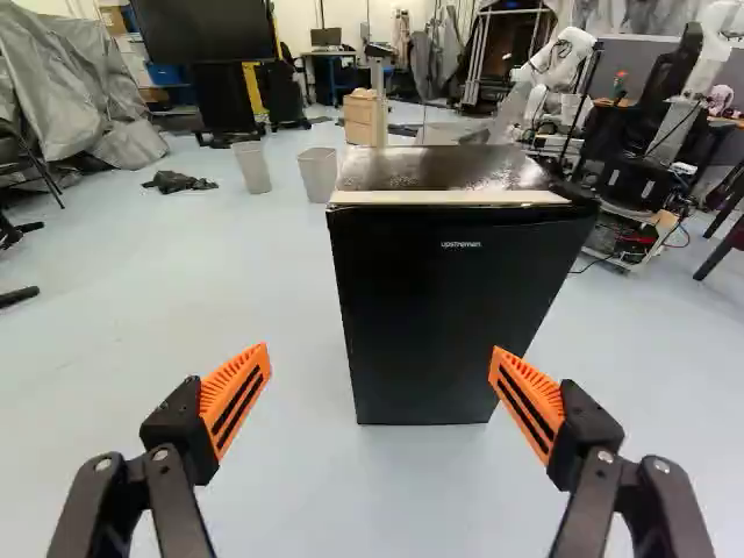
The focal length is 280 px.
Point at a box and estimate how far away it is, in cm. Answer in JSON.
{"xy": [458, 238], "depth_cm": 48.9}
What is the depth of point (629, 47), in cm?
231.3
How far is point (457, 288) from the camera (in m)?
0.56
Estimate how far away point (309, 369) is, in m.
1.12
